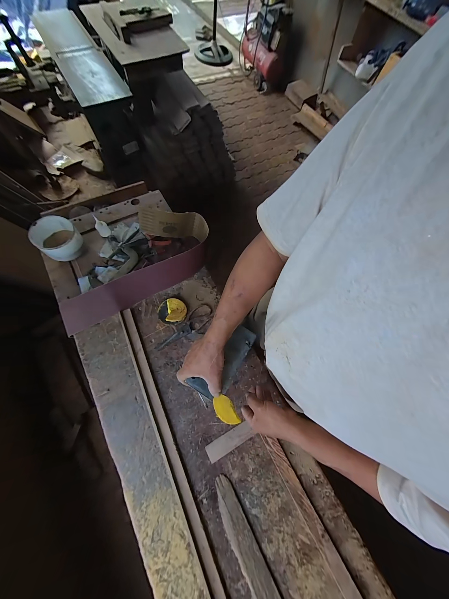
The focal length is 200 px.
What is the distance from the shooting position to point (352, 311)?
20.7cm

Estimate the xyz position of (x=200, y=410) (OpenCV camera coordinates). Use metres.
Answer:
(-0.069, 0.317, 0.569)

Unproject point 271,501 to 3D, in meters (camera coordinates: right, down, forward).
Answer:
(0.119, 0.513, 0.505)

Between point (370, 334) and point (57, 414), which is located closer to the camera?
point (370, 334)

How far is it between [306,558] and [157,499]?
14.96 inches

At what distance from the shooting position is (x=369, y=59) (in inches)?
61.31

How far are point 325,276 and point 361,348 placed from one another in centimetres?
8.8

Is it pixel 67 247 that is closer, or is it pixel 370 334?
pixel 370 334

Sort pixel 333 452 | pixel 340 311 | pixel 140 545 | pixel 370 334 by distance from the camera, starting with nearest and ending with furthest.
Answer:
pixel 370 334
pixel 340 311
pixel 333 452
pixel 140 545

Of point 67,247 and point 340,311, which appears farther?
point 67,247

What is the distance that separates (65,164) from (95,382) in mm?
2014

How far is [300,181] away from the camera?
0.27 metres

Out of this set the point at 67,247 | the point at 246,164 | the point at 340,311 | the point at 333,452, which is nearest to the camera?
the point at 340,311

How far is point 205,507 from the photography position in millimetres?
494

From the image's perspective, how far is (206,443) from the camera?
21.22 inches

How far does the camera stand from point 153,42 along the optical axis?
1099 millimetres

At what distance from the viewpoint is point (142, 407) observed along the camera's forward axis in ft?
1.84

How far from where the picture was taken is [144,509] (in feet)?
1.61

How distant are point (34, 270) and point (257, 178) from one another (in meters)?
1.80

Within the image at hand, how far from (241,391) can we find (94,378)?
1.424 ft

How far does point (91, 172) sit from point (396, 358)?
2297 mm

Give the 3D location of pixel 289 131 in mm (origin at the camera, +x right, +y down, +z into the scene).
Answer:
(676, -1754, 2071)

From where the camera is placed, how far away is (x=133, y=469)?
1.701 feet
